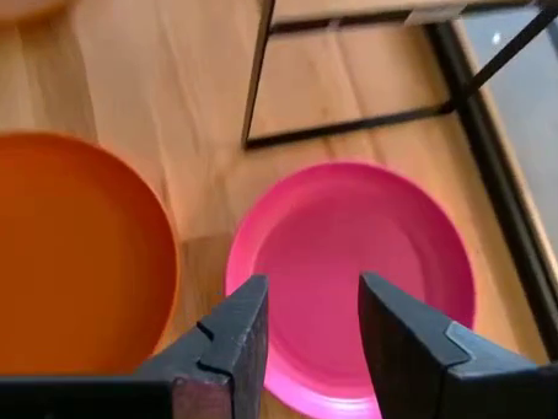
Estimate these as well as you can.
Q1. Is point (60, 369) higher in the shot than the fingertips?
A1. No.

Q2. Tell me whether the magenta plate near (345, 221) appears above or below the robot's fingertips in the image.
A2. Above.

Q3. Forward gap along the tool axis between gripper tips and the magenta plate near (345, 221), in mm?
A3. 212mm.

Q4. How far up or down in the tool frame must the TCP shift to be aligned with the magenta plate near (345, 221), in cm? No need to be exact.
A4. Down by 6cm.

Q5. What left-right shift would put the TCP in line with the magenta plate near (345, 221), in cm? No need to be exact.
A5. Right by 4cm.

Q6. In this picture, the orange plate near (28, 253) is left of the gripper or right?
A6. Left.

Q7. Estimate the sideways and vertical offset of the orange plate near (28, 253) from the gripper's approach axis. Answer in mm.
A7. Left by 187mm; down by 64mm.

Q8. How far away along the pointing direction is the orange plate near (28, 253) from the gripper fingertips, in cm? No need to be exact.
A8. 16cm.

